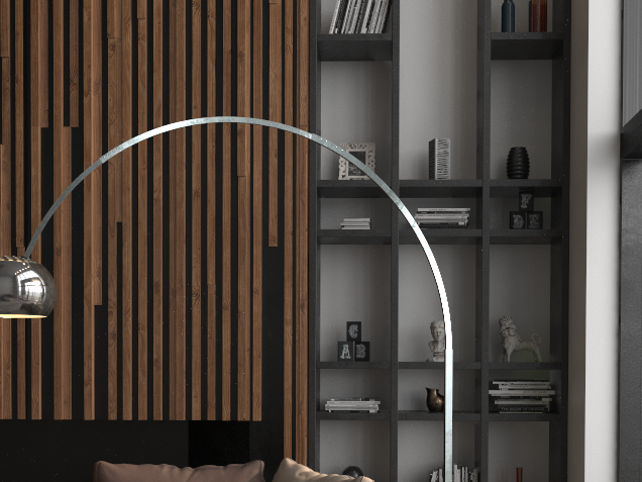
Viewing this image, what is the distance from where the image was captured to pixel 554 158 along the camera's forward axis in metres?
5.26

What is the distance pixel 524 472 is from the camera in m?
5.12

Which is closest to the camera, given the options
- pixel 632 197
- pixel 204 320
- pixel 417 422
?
pixel 632 197

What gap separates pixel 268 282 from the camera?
4.89m

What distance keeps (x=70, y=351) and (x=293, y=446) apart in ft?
4.40

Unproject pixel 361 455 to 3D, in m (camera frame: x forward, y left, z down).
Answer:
(5.20, -0.24, 1.28)

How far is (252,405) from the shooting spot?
480 centimetres

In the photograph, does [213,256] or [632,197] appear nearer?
[632,197]

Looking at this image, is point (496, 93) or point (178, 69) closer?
point (178, 69)

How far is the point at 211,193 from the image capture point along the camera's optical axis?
496 cm

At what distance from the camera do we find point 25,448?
17.4ft

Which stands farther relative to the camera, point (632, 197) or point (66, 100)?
point (66, 100)

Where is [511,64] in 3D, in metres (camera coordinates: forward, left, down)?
(5.46, -1.14, -1.04)

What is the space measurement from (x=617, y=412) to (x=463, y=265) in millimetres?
1341

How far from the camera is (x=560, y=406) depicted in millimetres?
4827

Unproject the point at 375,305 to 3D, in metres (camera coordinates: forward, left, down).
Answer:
(5.32, -0.32, 0.39)

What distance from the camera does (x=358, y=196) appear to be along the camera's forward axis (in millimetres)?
5364

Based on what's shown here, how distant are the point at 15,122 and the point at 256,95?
135 centimetres

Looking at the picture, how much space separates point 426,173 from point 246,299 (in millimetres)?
1373

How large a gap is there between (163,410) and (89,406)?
401 mm

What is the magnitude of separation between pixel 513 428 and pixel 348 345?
1.12 meters

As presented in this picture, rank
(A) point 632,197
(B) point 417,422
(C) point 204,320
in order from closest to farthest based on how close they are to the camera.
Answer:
(A) point 632,197 < (C) point 204,320 < (B) point 417,422

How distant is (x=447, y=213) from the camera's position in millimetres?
5107
